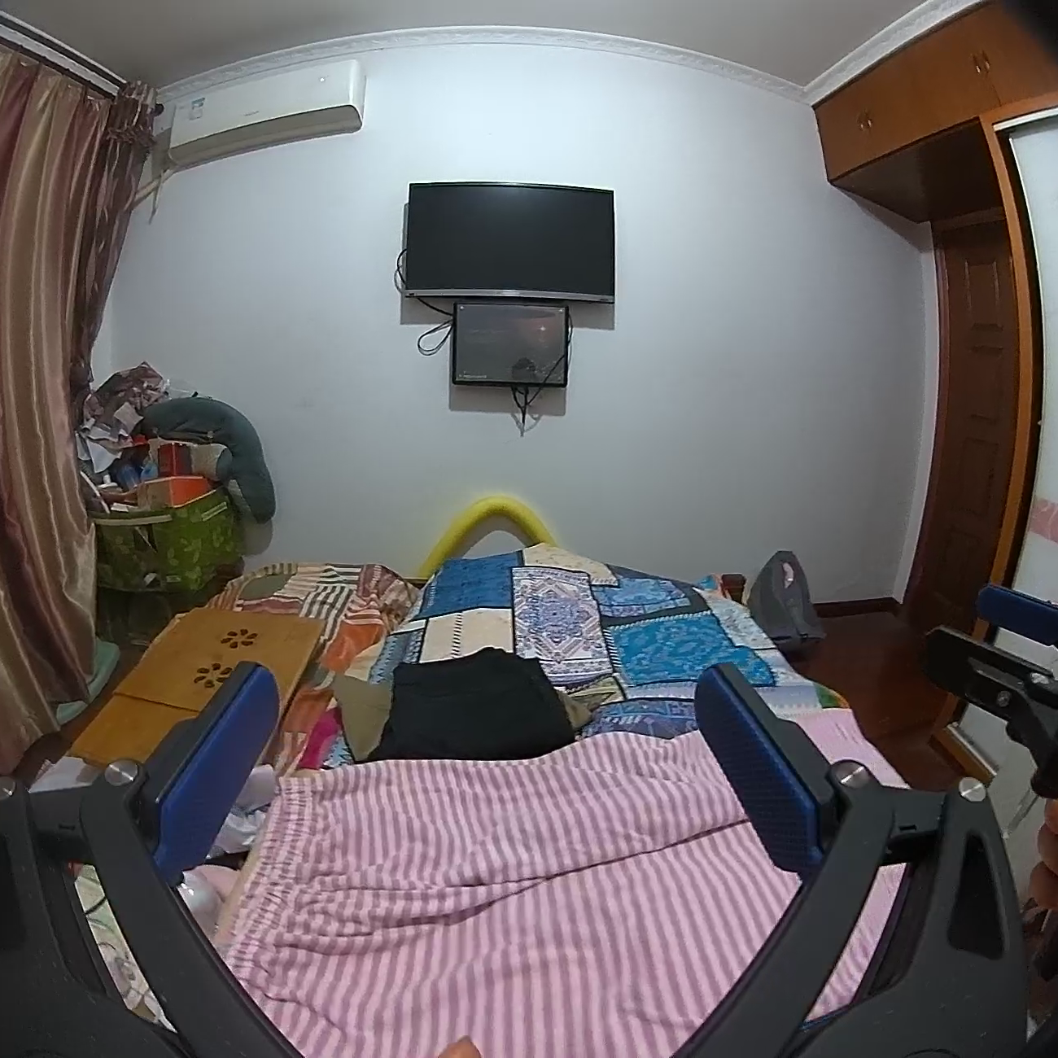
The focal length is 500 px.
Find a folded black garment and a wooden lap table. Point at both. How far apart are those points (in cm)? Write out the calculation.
Folded black garment: pixel (476, 710), depth ≈ 62.8 cm
Wooden lap table: pixel (206, 676), depth ≈ 77.1 cm
Gap in the image plane ≈ 49.3 cm
Depth gap = 77.1 − 62.8 = 14.3 cm
Straight-line distance = √(gap in the image plane² + depth gap²) = √(49.3² + 14.3²) = 51.3 cm
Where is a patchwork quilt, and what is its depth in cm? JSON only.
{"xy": [647, 626], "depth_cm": 90.1}
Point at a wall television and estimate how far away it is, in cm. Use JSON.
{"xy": [512, 239], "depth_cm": 152.1}
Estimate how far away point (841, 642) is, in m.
1.720
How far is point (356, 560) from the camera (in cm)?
191.8
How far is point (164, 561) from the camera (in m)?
1.431
